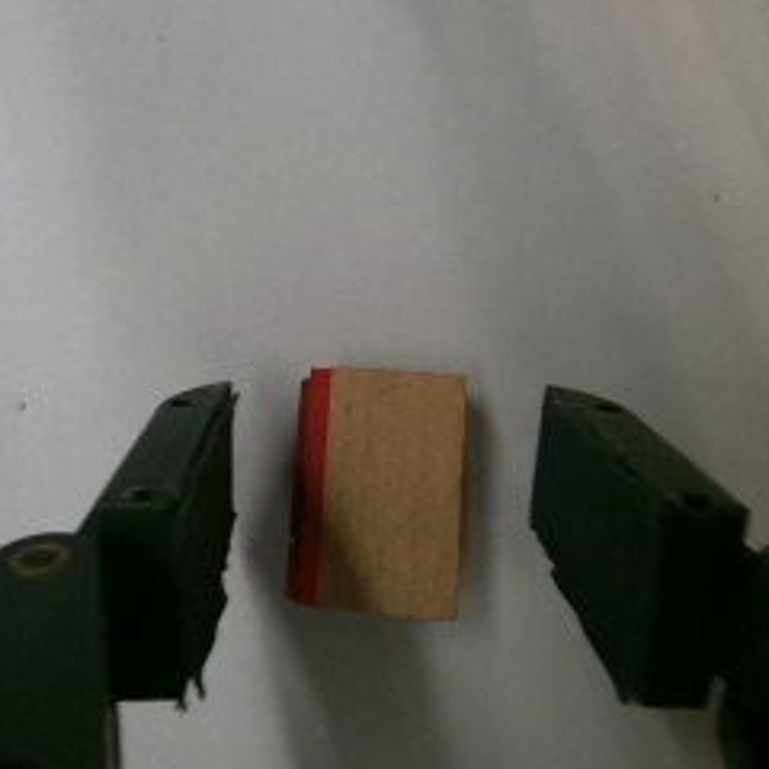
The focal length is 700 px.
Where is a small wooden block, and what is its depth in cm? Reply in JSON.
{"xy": [382, 488], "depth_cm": 10.2}
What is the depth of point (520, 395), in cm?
11.8
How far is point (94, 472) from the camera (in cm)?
12.1
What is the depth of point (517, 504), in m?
0.116
